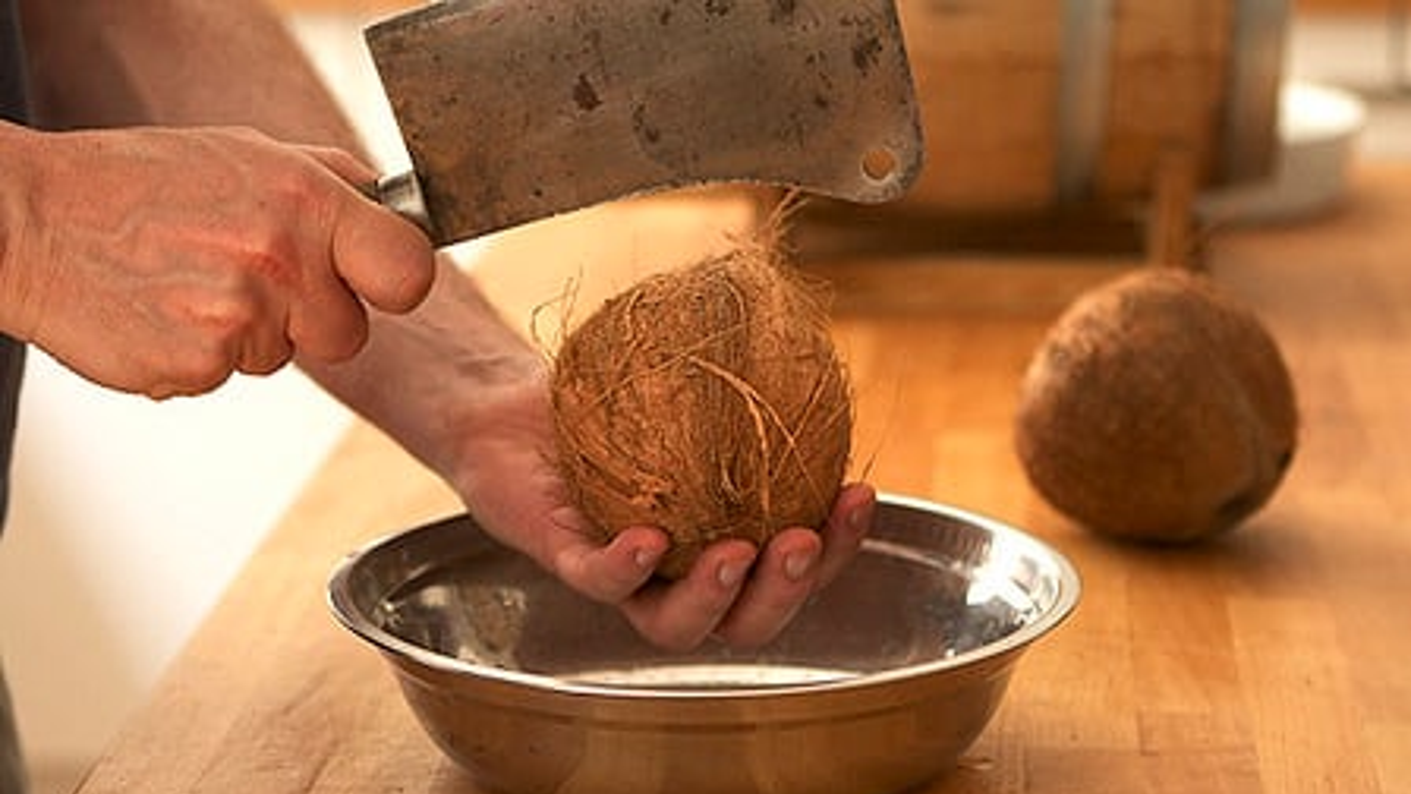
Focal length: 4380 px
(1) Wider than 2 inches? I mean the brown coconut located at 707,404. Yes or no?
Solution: yes
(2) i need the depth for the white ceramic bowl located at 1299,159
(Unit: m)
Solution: 2.52 metres
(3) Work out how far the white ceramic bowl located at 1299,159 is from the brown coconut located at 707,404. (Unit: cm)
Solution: 100 centimetres
